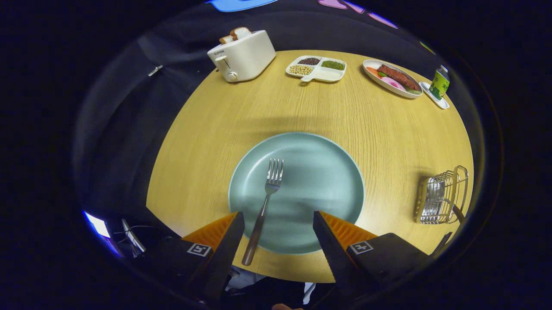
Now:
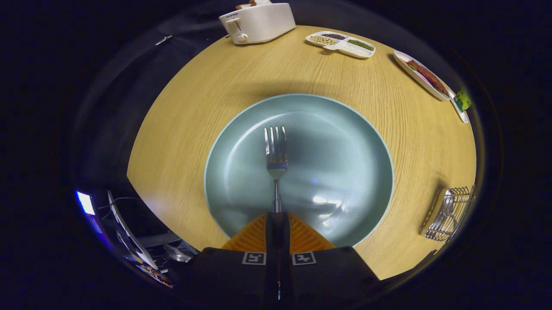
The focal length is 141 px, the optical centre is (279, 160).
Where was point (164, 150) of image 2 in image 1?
[186, 181]
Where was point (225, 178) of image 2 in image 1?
[243, 199]
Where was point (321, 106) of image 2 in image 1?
[303, 139]
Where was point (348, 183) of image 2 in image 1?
[331, 192]
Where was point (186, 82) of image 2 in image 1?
[192, 121]
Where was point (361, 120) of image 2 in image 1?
[332, 145]
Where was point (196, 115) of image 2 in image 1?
[209, 153]
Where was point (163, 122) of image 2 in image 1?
[180, 158]
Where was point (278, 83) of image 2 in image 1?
[270, 122]
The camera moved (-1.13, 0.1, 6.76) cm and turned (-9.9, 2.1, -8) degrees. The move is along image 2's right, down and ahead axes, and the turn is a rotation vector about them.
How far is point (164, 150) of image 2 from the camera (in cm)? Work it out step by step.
Same point in image 1: (186, 181)
Lens distortion: too large to triangulate
Estimated depth ≈ 20.3 cm
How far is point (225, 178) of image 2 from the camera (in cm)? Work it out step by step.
Same point in image 1: (243, 199)
Lens distortion: too large to triangulate
Estimated depth ≈ 15.8 cm
